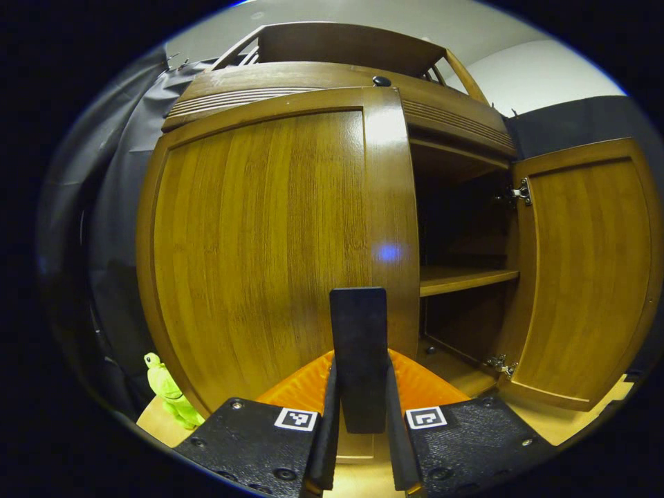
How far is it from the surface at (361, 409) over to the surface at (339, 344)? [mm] 55 millimeters
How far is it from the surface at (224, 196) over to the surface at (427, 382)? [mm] 198 millimeters
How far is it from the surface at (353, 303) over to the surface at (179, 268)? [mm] 156 millimeters
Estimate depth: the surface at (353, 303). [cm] 11.3 centimeters
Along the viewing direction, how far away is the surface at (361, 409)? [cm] 10.2 centimeters
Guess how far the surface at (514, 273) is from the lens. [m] 0.266 meters
